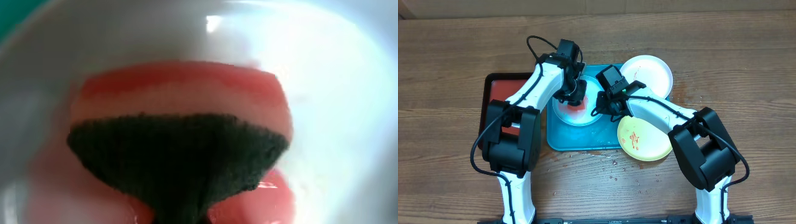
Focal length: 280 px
distance from camera to the surface at (17,22), in centimetres?
8 centimetres
What's the range from the camera to the plate seen at (350,80), in centimetres?
10 centimetres
the depth at the surface at (145,170), in centimetres?
7 centimetres
Estimate depth: the surface at (368,171). Measure in centimetres.
11 centimetres
is the camera less than 20 centimetres away from the surface at (271,81)
(yes/no)
yes
Length of the straight line joining the surface at (348,148) and the surface at (271,81), in centimetres?
4 centimetres
Please tell me the depth of the surface at (364,151) as seen from the camera. Measure in centimetres.
11 centimetres
Report the depth value at the surface at (173,42). Measure in centimetres.
9 centimetres
